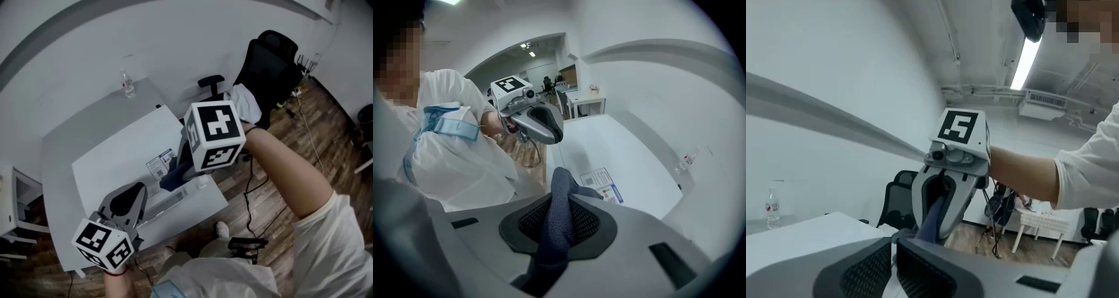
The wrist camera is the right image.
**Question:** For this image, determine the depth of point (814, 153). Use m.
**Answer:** 0.68 m.

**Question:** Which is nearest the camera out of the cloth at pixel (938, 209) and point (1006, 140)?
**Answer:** The cloth at pixel (938, 209).

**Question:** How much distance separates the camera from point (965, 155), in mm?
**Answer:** 216 mm.

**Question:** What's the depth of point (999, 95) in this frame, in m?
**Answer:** 3.02 m.

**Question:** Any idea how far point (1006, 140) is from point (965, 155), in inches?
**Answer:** 139 in.

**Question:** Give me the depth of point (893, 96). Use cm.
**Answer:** 131 cm.

